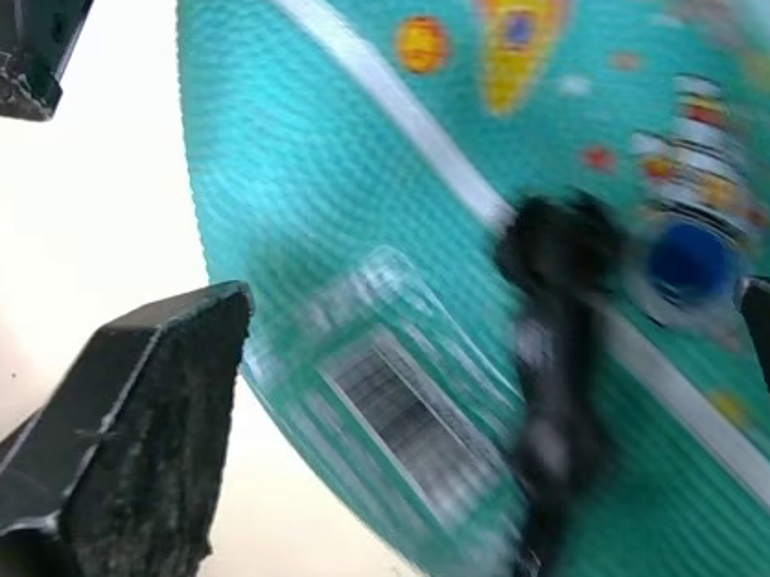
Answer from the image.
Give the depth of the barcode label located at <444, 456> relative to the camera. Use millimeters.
The depth is 120 mm.

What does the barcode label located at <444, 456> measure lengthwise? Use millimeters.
Around 32 mm long.

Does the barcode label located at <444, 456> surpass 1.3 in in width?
no

